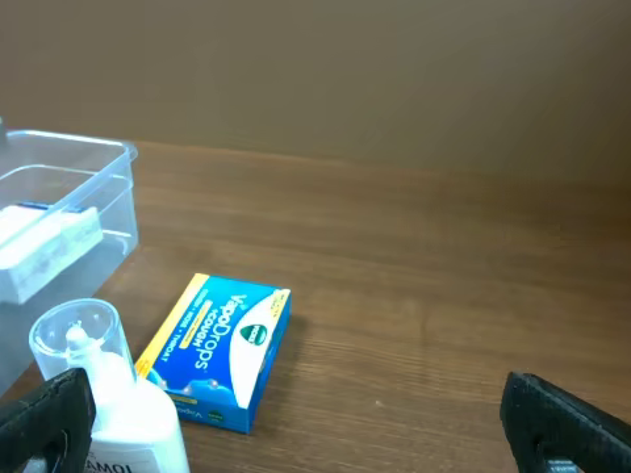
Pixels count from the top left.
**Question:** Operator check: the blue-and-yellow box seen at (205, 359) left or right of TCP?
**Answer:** Left.

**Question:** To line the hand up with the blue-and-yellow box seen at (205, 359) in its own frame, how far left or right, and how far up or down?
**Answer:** Left by 2.7 inches / down by 4.6 inches.

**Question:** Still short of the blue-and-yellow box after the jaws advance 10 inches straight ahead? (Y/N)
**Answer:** N.

